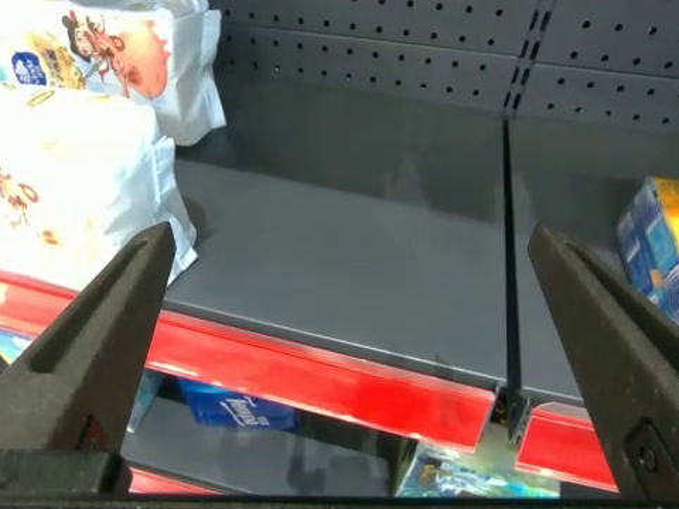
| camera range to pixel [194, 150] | 0.394m |
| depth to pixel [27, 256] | 0.254m |
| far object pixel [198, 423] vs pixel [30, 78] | pixel [198, 423] |
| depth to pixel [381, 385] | 0.279m |
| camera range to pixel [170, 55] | 0.333m |
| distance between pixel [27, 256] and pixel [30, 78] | 0.198m |
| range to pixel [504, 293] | 0.312m |
